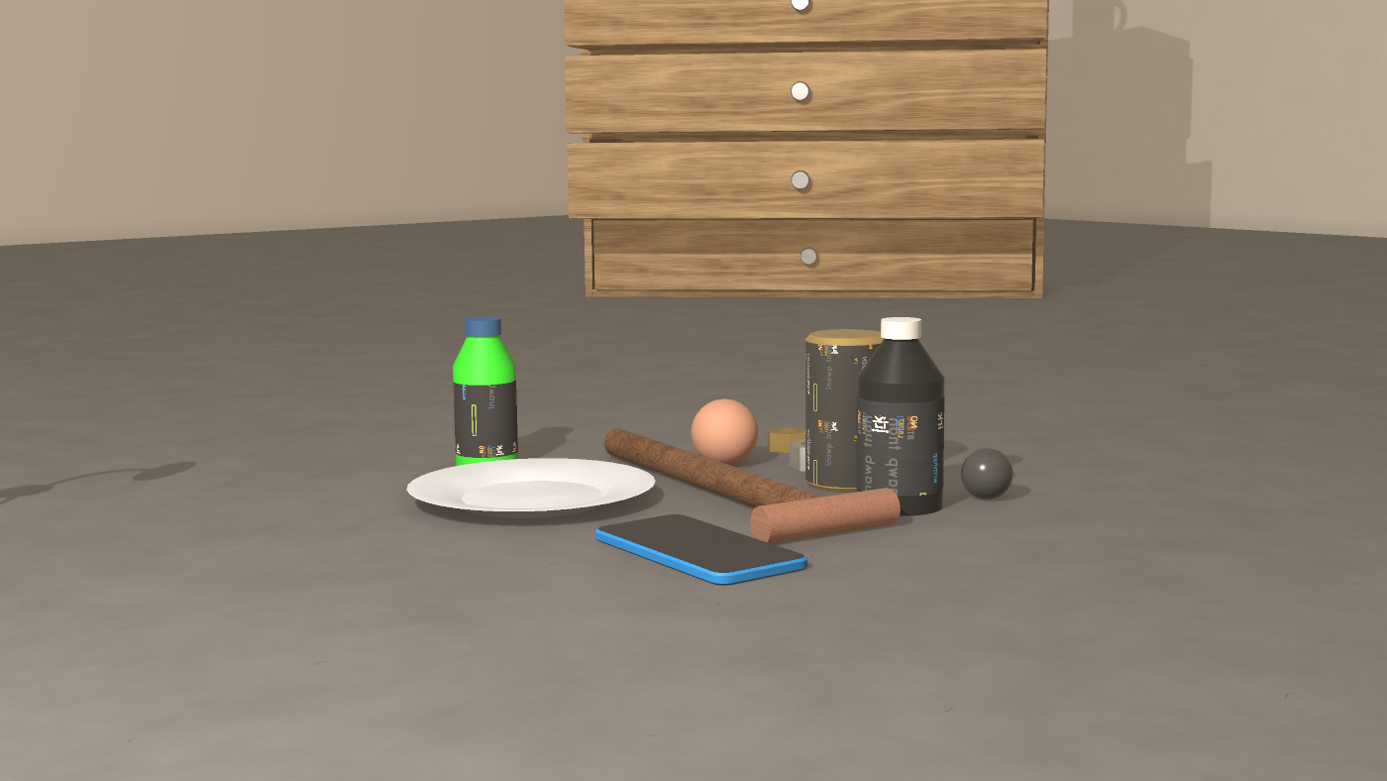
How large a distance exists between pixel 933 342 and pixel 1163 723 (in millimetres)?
1385

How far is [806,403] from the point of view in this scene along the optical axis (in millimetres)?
1356

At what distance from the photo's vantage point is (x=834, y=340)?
4.356ft

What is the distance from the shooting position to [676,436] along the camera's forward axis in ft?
5.200

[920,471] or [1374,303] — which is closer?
[920,471]

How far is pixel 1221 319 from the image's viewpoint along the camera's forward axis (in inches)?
94.65

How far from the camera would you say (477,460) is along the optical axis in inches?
55.98

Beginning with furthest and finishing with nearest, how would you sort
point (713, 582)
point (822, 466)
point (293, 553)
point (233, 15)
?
1. point (233, 15)
2. point (822, 466)
3. point (293, 553)
4. point (713, 582)

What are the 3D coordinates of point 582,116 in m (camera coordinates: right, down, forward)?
(-0.164, -0.403, 2.523)

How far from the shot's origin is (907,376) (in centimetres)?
125.4

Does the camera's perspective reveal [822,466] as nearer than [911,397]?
No

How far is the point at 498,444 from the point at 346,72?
3.292 m

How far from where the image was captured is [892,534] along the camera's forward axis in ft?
3.978

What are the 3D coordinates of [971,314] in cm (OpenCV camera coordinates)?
(40.4, -11.0, 249.2)

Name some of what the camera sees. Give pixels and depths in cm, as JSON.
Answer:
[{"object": "nut", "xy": [784, 438], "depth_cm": 150.2}, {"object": "bottle", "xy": [902, 420], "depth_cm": 125.6}]

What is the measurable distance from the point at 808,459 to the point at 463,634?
1.446 feet

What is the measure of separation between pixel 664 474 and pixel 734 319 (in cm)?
107.6

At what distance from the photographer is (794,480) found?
139.4 cm
